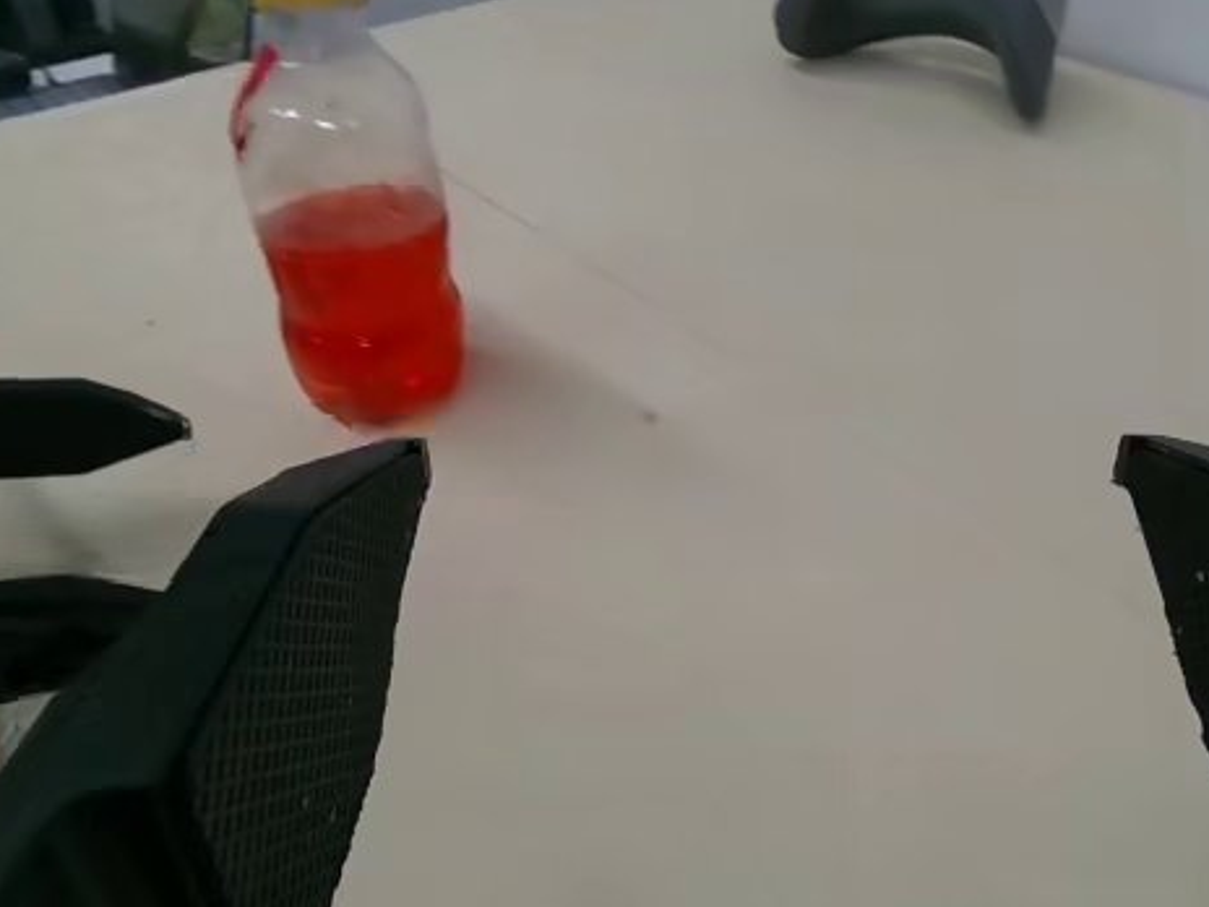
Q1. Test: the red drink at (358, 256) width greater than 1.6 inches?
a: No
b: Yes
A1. b

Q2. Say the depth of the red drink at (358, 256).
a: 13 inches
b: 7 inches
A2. a

